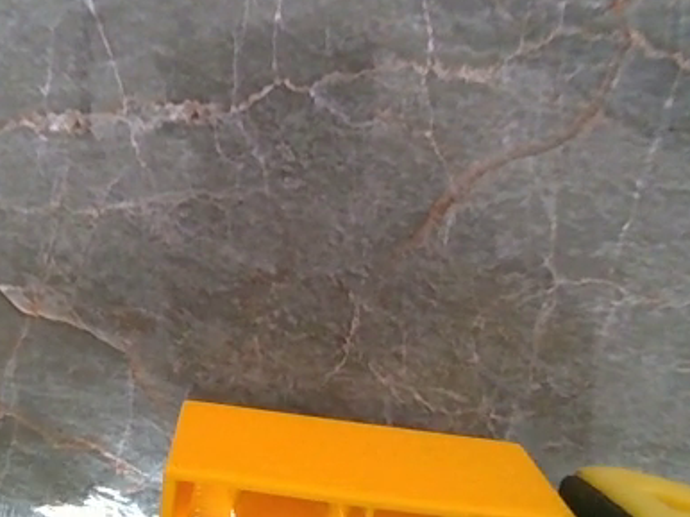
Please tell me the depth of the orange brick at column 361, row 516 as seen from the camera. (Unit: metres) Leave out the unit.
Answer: 0.090
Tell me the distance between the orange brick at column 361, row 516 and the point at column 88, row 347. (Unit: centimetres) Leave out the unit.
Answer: 4.4
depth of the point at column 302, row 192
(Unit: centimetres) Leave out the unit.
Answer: 9.7
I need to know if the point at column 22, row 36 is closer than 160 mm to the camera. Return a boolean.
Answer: true
